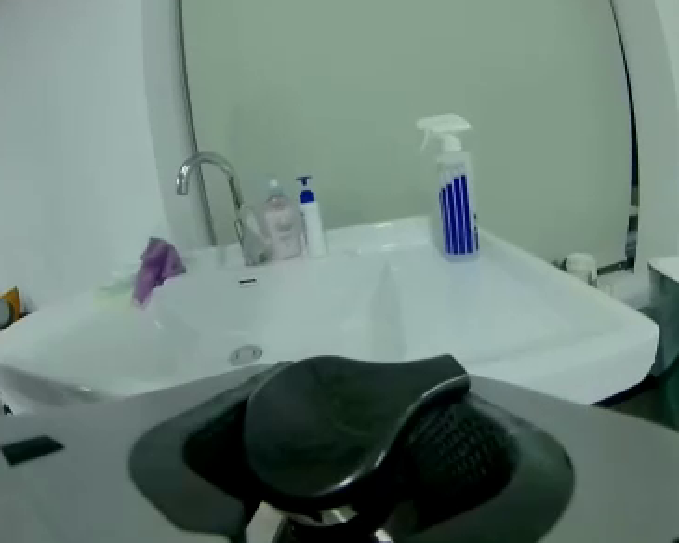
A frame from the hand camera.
Question: I want to know how far the spot at (155,168) is from the spot at (439,263). (in cm) Format: JSON
Answer: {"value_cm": 73.5}

Question: Give me the depth of the spot at (333,125). (in cm) Format: JSON
Answer: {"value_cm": 73.7}

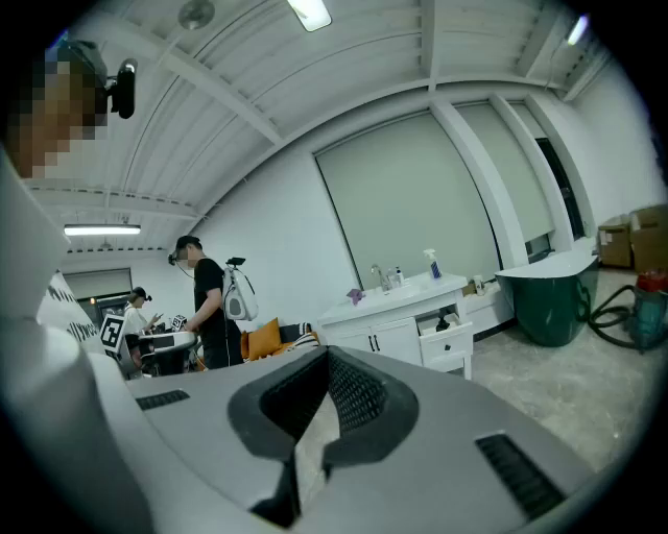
Question: I want to know how far the spot at (352,291) is from the spot at (388,248). (in cm) Format: JSON
Answer: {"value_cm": 58.0}

Question: Give me the depth of the spot at (388,248). (in cm) Format: JSON
Answer: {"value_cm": 154.5}

